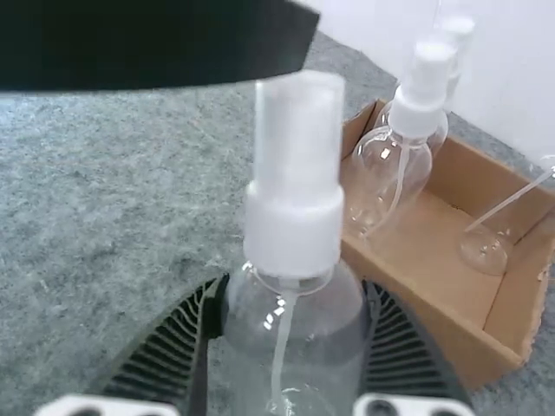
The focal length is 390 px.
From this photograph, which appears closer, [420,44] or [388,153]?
[420,44]

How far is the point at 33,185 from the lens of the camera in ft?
0.947

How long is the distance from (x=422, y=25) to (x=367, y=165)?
0.349 meters

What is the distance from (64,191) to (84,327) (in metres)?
0.113

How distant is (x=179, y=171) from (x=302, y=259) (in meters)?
0.257

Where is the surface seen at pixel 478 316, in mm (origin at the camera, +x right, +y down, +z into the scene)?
(144, 80, 294)

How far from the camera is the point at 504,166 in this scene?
0.322 m

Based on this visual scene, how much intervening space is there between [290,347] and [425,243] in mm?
250

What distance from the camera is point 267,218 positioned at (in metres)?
0.092

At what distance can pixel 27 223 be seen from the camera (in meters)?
0.266

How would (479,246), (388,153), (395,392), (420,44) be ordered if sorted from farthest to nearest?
(479,246)
(388,153)
(420,44)
(395,392)

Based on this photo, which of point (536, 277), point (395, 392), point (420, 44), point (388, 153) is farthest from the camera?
point (536, 277)

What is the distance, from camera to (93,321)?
23.2cm

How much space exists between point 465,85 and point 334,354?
47.5cm

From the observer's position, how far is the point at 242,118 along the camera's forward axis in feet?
1.319

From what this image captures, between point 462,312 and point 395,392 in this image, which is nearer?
point 395,392

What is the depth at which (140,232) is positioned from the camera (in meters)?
0.281

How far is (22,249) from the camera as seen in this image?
253mm

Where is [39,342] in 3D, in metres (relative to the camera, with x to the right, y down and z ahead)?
(-0.137, 0.074, 0.218)

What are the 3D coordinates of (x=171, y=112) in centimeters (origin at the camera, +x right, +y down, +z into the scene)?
(-11.2, -9.5, 38.3)

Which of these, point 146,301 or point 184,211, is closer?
point 146,301

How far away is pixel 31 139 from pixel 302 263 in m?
0.315

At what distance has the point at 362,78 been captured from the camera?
52.3 centimetres
